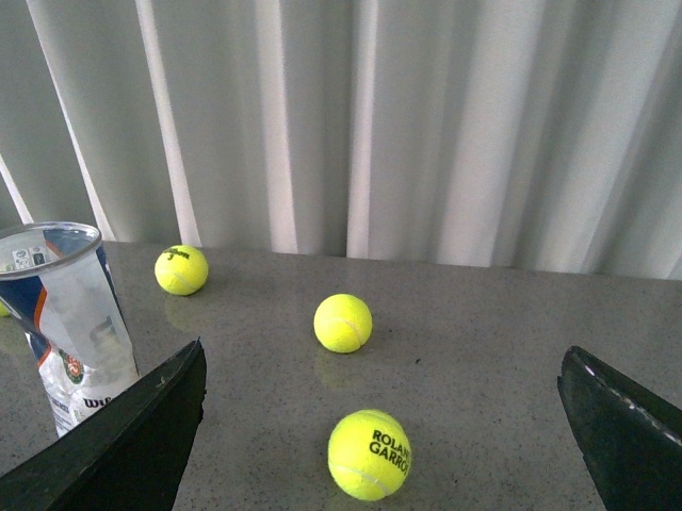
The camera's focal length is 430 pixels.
Operator: From the fingertips, how far forward (along the gripper axis) is the ball marked Roland Garros?
Robot: ~0.121 m.
Operator: How far do I shift left or right to line up with the tennis can?
Robot: 0.180 m left.
Operator: wrist camera: gripper needs up or down to point at the ball marked Roland Garros?
Robot: Down.
Operator: How far in front of the end effector tip, along its axis, is the tennis can?
Robot: ~0.132 m.
